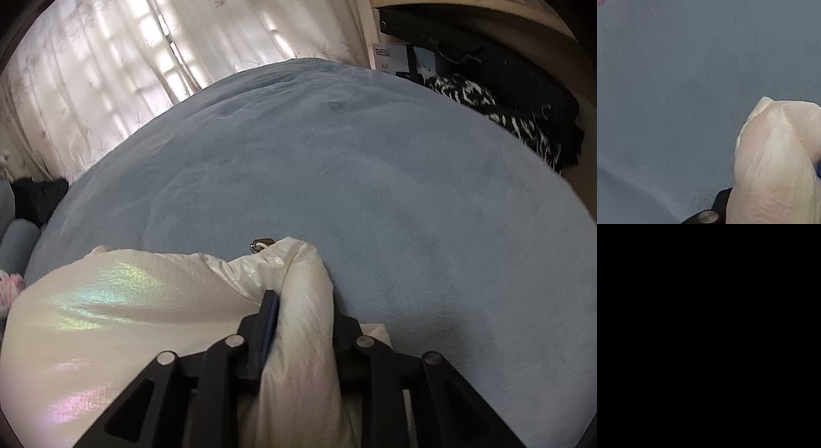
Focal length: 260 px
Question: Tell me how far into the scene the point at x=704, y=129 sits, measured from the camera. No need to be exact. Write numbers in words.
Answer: eighteen centimetres

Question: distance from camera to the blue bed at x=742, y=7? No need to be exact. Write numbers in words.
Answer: twenty-six centimetres

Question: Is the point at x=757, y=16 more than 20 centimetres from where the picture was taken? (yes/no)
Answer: yes

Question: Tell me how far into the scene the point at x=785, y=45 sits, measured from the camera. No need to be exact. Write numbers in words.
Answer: twenty-one centimetres

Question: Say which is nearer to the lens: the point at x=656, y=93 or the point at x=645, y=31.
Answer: the point at x=656, y=93

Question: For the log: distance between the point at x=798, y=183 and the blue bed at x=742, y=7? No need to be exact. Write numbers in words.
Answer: twenty-two centimetres

